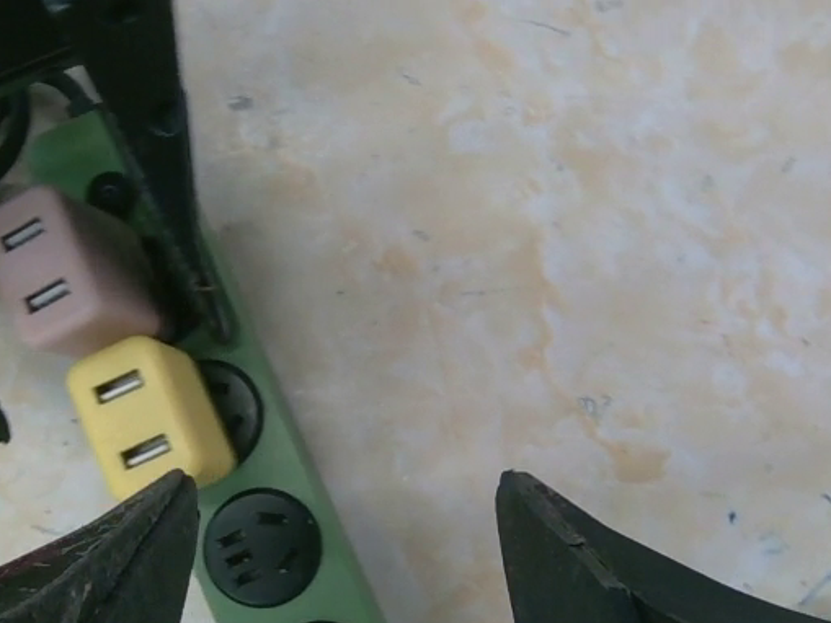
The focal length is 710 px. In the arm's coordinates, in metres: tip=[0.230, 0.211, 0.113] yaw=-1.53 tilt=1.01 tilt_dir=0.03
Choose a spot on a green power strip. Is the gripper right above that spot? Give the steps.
Green power strip: at (301, 622)
Where the gripper would land: (350, 488)
Gap right in the picture ≈ -0.016 m
Gap up in the picture ≈ -0.041 m
Picture right, in the arm's axes = (cos(yaw), sin(yaw)) = (cos(-1.53), sin(-1.53)) = (0.041, -0.999)
Picture up, in the arm's axes = (-sin(yaw), cos(yaw)) = (0.999, 0.041)
Move = gap right · picture right + gap up · picture up = -0.016 · (0.041, -0.999) + (-0.041) · (0.999, 0.041) = (-0.042, 0.014) m
Target = tip + move = (0.230, 0.211) + (-0.042, 0.014) = (0.188, 0.225) m
Distance to move = √((-0.042)² + 0.014²) = 0.044 m
Lined up (within 0.02 m)? 0.044 ≥ 0.02, so no
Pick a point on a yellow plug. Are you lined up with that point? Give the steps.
Yellow plug: at (152, 426)
Where the gripper would land: (350, 488)
Gap right in the picture ≈ -0.050 m
Gap up in the picture ≈ 0.015 m
Picture right, in the arm's axes = (cos(yaw), sin(yaw)) = (cos(-1.53), sin(-1.53)) = (0.041, -0.999)
Picture up, in the arm's axes = (-sin(yaw), cos(yaw)) = (0.999, 0.041)
Move = gap right · picture right + gap up · picture up = -0.050 · (0.041, -0.999) + 0.015 · (0.999, 0.041) = (0.013, 0.051) m
Target = tip + move = (0.230, 0.211) + (0.013, 0.051) = (0.243, 0.262) m
Distance to move = √(0.013² + 0.051²) = 0.053 m
Lined up (within 0.02 m)? 0.053 ≥ 0.02, so no
